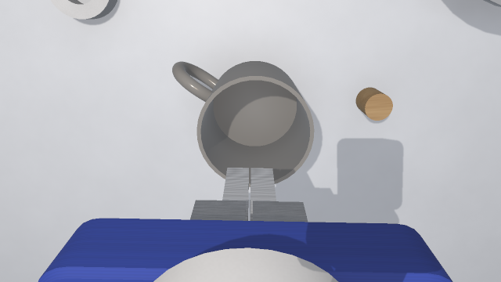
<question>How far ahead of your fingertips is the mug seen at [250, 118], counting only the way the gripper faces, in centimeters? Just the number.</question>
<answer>16.2</answer>
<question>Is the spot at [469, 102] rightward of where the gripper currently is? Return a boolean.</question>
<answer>true</answer>
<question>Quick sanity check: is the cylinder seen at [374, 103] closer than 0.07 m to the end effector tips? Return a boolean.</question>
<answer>false</answer>
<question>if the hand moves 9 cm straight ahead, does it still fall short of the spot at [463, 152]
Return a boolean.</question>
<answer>true</answer>
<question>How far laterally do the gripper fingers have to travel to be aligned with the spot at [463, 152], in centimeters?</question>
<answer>right: 21.8</answer>
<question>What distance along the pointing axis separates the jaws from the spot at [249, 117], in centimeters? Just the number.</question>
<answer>16.2</answer>
